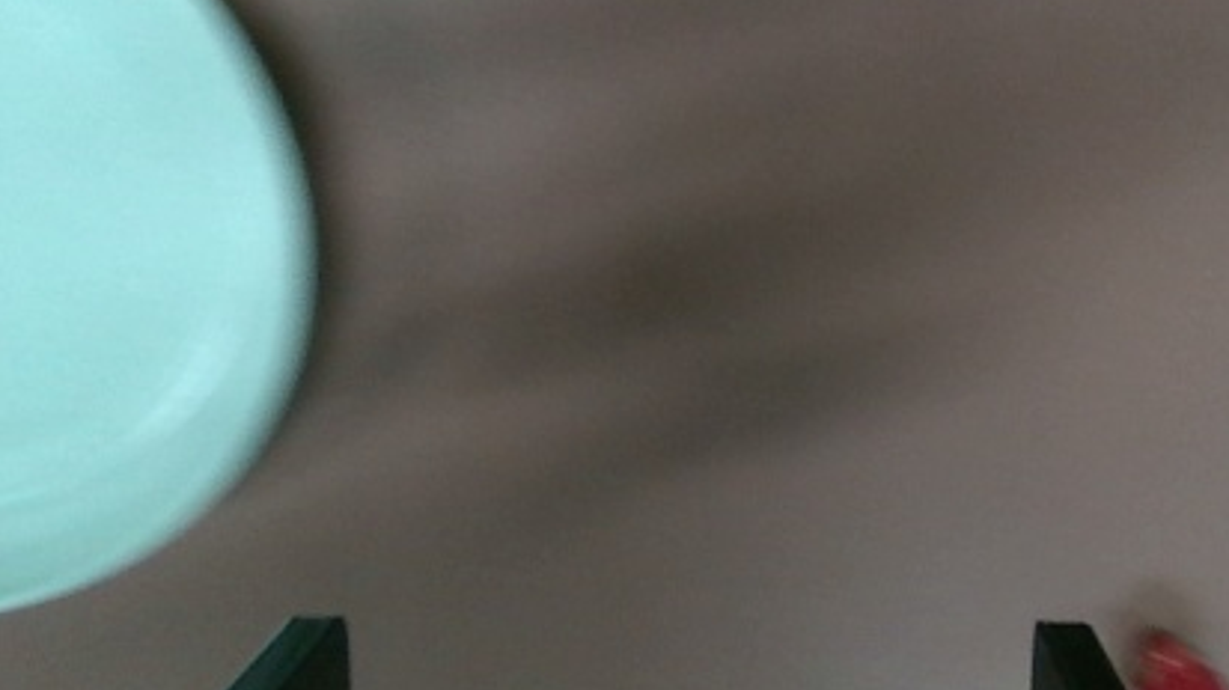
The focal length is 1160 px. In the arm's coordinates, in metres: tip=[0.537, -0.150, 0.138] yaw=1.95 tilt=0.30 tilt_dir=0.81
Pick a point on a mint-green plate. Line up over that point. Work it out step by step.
Mint-green plate: at (61, 242)
Where the gripper would land: (653, 253)
Offset right in the picture ≈ -0.139 m
Offset up in the picture ≈ 0.017 m
Picture right, in the arm's axes = (cos(yaw), sin(yaw)) = (cos(1.95), sin(1.95)) = (-0.370, 0.929)
Picture up, in the arm's axes = (-sin(yaw), cos(yaw)) = (-0.929, -0.370)
Move = offset right * picture right + offset up * picture up = -0.139 * (-0.370, 0.929) + 0.017 * (-0.929, -0.370) = (0.036, -0.135) m
Goal = tip + move = (0.537, -0.150) + (0.036, -0.135) = (0.573, -0.285) m
Distance to move = sqrt(0.036^2 + (-0.135)^2) = 0.140 m
Lined up before moving (within 0.02 m)? 0.140 >= 0.02, so no
